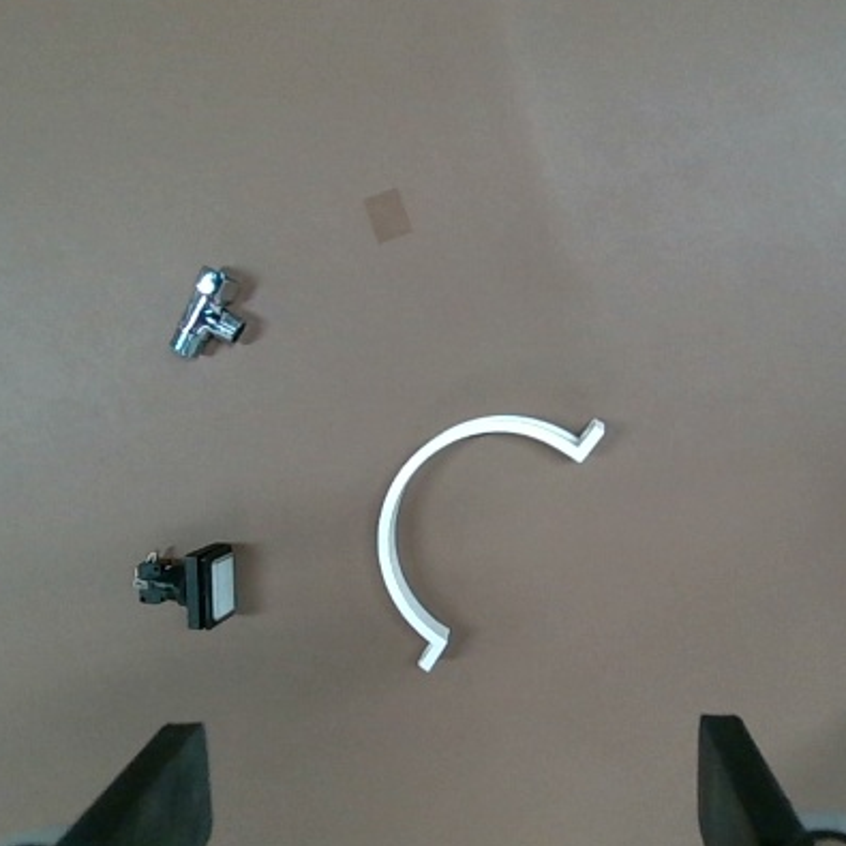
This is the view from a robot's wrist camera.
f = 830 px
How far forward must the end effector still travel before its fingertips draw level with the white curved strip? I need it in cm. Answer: 36.8
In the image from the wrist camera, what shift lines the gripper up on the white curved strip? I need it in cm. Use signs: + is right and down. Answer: (+5.2, -1.5)
